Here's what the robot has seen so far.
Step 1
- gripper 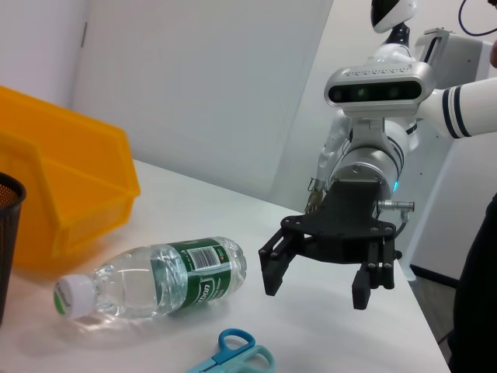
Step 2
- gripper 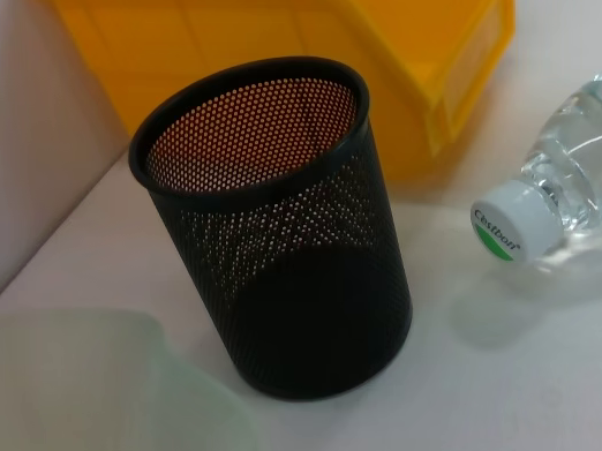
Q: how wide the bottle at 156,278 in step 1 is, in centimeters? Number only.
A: 5.8
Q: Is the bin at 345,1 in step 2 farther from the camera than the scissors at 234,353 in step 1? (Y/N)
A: N
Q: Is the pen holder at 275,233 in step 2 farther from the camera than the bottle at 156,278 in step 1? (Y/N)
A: N
